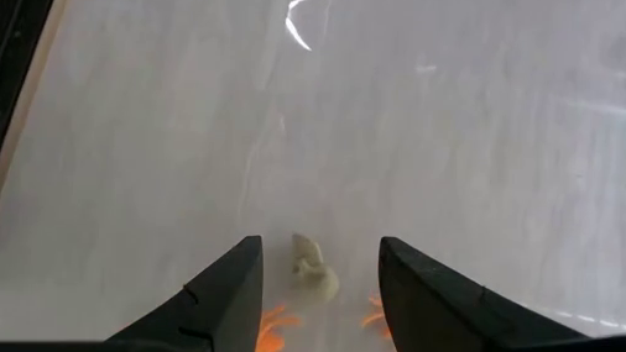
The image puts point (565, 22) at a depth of 19.2 cm.
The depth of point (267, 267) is 14.6 cm.
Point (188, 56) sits 16.3 cm from the camera.
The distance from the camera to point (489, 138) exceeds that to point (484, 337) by 10.9 cm.
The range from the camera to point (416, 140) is 16.6 cm.
